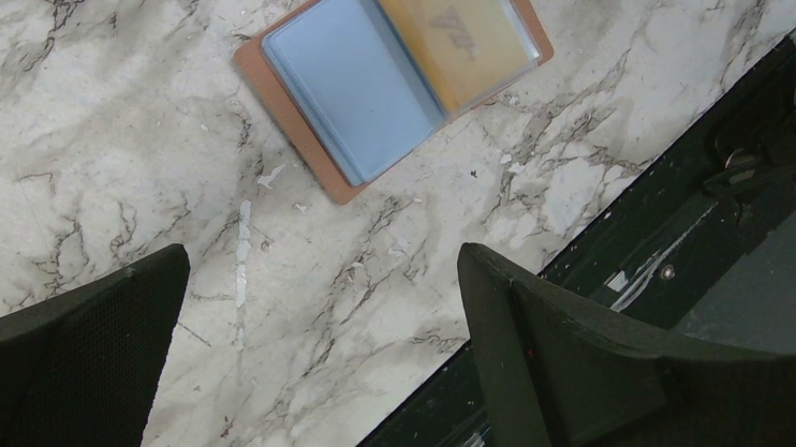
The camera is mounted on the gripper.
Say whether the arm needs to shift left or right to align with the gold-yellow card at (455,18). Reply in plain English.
Right, judging by the image.
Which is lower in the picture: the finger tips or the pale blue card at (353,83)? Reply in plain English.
The finger tips are lower in the picture.
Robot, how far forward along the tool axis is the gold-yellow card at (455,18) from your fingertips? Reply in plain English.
Around 15.8cm to go.
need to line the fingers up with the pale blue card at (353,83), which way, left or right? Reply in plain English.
Looks like right.
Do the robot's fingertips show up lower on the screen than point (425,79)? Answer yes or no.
Yes.
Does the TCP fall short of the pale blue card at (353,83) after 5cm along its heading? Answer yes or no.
yes
